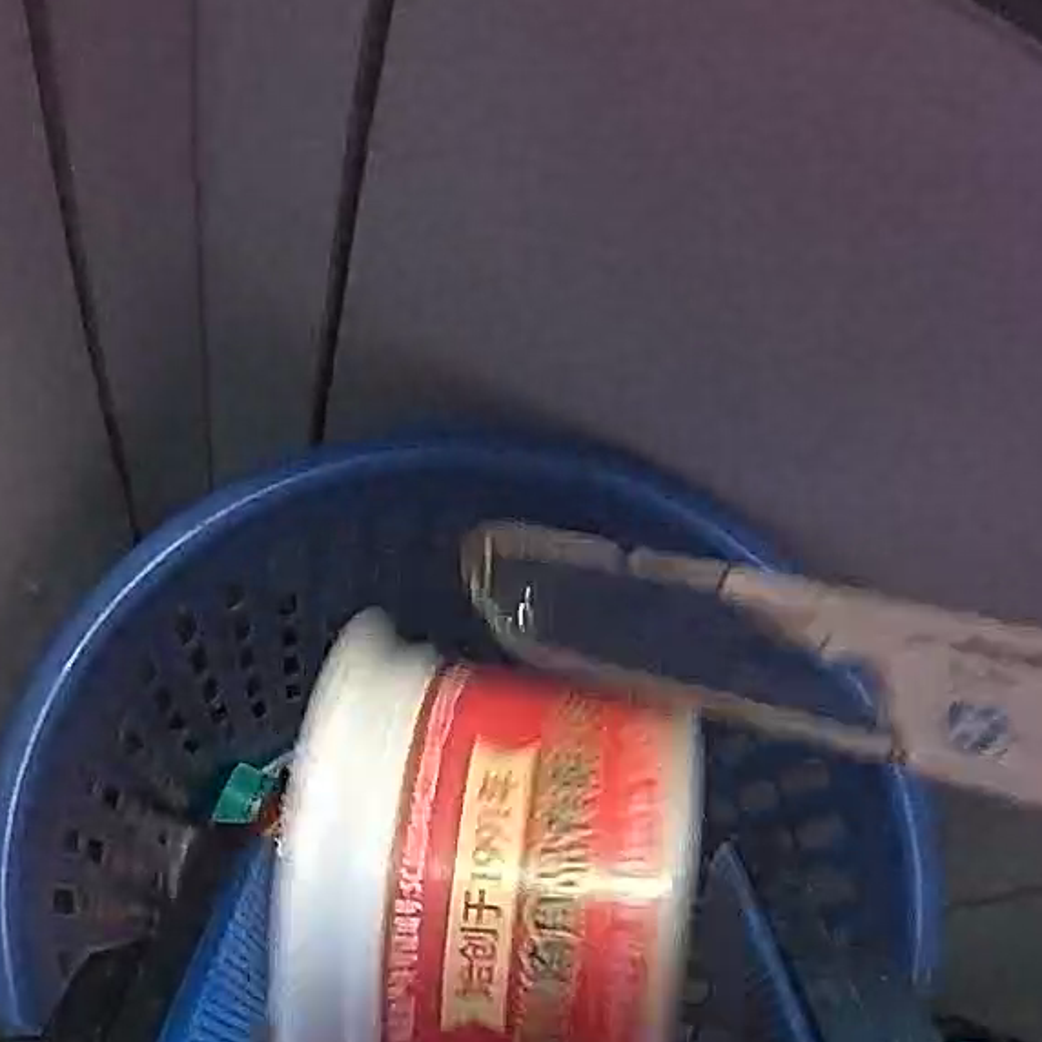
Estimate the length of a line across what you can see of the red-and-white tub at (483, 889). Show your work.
Physical size ≈ 4.1 cm
Edge pixels: (274, 875), (694, 904)
Apparent size = sqrt((694 - 274)^2 + (904 - 875)^2) = 421 px
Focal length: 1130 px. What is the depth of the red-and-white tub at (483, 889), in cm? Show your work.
Distance from the camera = focal length * physical size / apparent size = 1130 * 4.1 / 421 = 11.0 cm
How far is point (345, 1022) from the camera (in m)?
0.103
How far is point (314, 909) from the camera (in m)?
0.101
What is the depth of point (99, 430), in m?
0.303
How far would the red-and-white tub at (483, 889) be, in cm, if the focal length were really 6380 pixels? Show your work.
Distance from the camera = focal length * physical size / apparent size = 6380 * 4.1 / 421 = 62.1 cm
